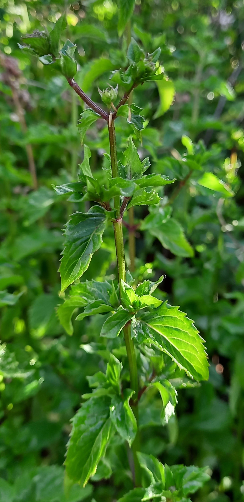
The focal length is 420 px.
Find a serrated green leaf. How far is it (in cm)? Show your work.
Location: (88, 439)
Endpoints: (76, 481), (100, 397)
Size in the image = √((100 - 76)² + (481 - 397)²) = 87 px
Physical size ≈ 4.6 cm
Depth = focal length × physical size / size in the image = 420 × 4.6 / 87 = 22.2 cm
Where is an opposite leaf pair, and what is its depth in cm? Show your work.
Location: (142, 321)
Endpoints: (72, 287), (205, 353)
Size in the image = √((205 - 72)² + (353 - 287)²) = 148 px
Physical size ≈ 7.1 cm
Depth = focal length × physical size / size in the image = 420 × 7.1 / 148 = 20.1 cm
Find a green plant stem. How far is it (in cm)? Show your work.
Location: (123, 275)
Endpoints: (112, 120), (138, 484)
Size in the image = √((138 - 112)² + (484 - 120)²) = 365 px
Physical size ≈ 17.8 cm
Depth = focal length × physical size / size in the image = 420 × 17.8 / 365 = 20.5 cm
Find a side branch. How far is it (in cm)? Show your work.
Location: (87, 99)
Endpoints: (67, 78), (107, 119)
Size in the image = √((107 - 67)² + (119 - 78)²) = 57 px
Physical size ≈ 2.7 cm
Depth = focal length × physical size / size in the image = 420 × 2.7 / 57 = 19.9 cm
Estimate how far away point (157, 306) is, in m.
0.207
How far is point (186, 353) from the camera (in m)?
0.197
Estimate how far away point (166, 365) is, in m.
0.239
